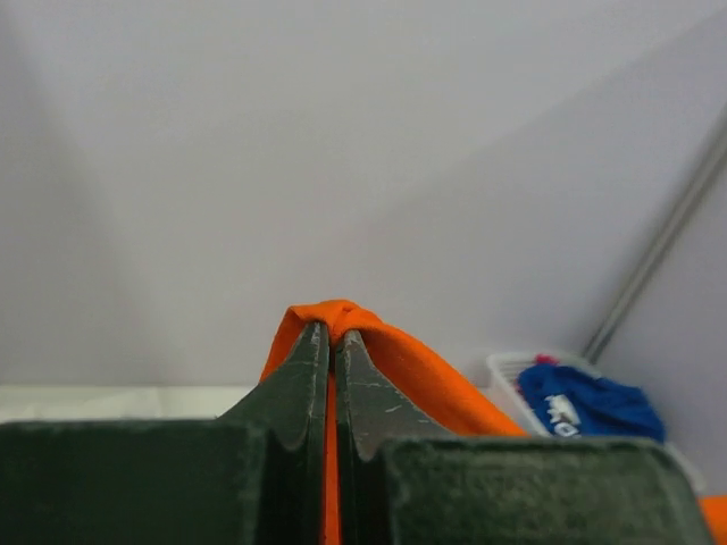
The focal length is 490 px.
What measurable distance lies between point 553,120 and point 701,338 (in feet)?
1.600

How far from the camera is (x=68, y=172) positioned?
24.58 inches

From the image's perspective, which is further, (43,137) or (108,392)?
(108,392)

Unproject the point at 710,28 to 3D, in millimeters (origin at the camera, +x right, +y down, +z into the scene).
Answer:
(535, -377, 789)

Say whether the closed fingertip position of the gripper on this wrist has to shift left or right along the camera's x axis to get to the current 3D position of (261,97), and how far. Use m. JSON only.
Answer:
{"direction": "left", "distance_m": 0.126}

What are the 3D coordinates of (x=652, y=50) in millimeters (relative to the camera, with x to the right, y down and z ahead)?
(444, -342, 779)

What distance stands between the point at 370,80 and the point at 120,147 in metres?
0.349

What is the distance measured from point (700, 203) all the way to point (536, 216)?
321mm

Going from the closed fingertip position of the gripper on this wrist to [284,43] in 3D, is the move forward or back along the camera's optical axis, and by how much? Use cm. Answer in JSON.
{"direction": "forward", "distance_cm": 47.0}

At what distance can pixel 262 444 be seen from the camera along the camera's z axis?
0.125 feet

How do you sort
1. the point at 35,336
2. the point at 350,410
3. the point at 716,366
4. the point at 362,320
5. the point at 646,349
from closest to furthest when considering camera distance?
the point at 350,410, the point at 362,320, the point at 35,336, the point at 716,366, the point at 646,349

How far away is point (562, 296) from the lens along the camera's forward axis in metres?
1.022

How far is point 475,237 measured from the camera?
0.878m

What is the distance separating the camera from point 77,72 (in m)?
0.568

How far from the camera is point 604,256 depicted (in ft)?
3.263

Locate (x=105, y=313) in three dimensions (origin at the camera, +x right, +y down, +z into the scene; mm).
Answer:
(-410, 66, 748)

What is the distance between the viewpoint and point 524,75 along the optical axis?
739mm

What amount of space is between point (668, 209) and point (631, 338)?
27.0 centimetres

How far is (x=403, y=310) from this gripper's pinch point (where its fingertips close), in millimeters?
779

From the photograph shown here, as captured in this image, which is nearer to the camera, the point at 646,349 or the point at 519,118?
the point at 519,118

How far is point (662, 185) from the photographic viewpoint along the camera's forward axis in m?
0.937

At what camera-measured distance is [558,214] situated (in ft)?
2.959

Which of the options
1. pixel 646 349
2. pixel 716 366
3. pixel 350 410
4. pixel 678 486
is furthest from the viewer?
pixel 646 349

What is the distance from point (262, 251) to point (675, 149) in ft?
2.446

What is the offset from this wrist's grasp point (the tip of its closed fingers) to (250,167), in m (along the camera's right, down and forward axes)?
(-0.153, -0.170, 0.545)

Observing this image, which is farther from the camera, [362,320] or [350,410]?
[362,320]

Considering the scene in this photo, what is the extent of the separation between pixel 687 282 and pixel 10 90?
1.125 m
